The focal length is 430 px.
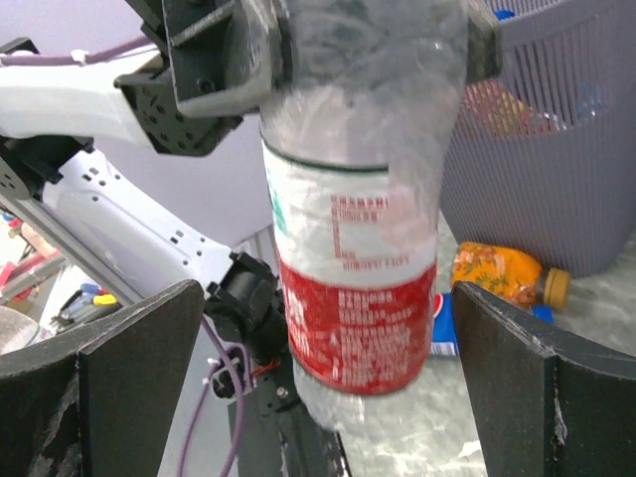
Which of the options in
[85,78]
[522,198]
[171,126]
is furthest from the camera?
[522,198]

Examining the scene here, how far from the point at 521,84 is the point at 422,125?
270 mm

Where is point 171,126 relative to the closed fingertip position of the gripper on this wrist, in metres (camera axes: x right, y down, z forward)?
(-0.100, -0.092, 0.143)

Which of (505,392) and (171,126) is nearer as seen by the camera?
(505,392)

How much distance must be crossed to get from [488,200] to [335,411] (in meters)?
0.335

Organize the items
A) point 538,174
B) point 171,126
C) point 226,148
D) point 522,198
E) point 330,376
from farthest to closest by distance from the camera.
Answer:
point 226,148
point 522,198
point 538,174
point 171,126
point 330,376

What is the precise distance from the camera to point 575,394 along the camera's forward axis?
0.067 metres

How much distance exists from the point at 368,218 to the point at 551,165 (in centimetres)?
31.8

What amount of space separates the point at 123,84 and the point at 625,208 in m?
0.451

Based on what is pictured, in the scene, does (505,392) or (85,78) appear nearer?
(505,392)

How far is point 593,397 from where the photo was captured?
0.062 m

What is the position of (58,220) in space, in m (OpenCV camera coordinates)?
(-0.406, -0.029, 0.696)

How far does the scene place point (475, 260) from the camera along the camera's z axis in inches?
18.04

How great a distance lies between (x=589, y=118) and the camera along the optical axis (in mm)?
325

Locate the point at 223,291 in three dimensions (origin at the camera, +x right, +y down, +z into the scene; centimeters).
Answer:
(-10.3, 5.8, 48.1)

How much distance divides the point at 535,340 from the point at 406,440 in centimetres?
37.9

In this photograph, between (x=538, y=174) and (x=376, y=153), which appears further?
(x=538, y=174)

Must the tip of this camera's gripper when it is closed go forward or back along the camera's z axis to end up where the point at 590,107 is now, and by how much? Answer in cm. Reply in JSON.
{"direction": "forward", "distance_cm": 17.0}

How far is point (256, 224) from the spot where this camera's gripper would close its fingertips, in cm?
69.3

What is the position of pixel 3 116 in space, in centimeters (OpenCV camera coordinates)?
(-26.6, -10.3, 37.8)

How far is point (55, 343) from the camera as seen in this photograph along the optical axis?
3.72 inches

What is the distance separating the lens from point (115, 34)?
62.0 cm

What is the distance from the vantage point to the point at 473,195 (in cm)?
43.4

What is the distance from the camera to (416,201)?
0.106 m

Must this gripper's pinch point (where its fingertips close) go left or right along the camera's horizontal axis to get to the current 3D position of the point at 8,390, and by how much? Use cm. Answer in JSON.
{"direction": "left", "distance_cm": 5.0}

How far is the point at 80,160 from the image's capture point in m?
0.448

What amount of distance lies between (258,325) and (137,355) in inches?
16.55
